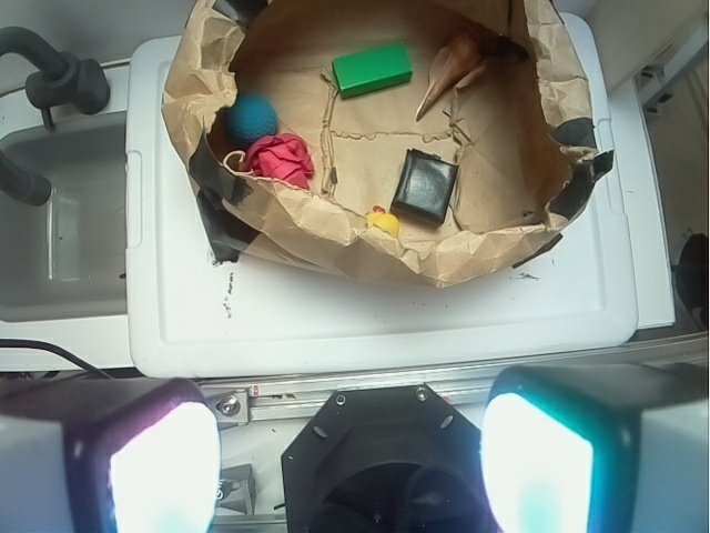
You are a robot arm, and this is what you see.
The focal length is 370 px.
| grip width for the black box seen at 427,187 | 0.04 m |
| depth of the black box seen at 427,187 | 0.27 m |
